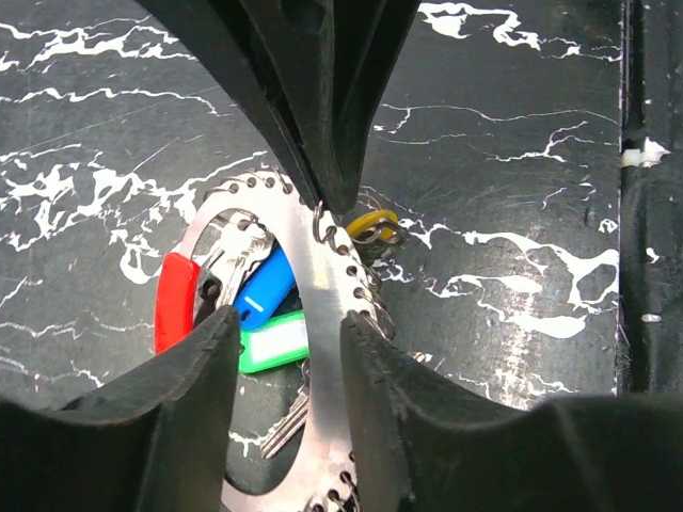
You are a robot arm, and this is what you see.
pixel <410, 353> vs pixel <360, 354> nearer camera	Pixel <360, 354>.
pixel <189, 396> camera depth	8 centimeters.
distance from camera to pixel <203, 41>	10 centimeters.
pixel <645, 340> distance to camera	18 centimeters.
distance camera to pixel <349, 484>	15 centimeters.
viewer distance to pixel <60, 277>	22 centimeters.
